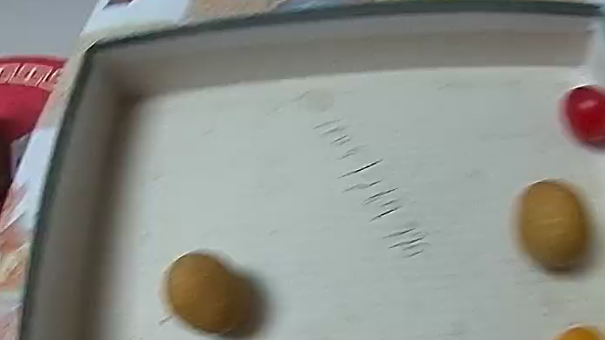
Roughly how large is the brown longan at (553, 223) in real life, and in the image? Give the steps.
Physical size ≈ 2.9 cm
Edge pixels: (553, 180), (553, 272)
Size in the image = 272 − 180 = 92 px
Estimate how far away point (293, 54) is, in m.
0.203
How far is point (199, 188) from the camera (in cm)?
19.3
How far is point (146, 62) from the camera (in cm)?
20.0
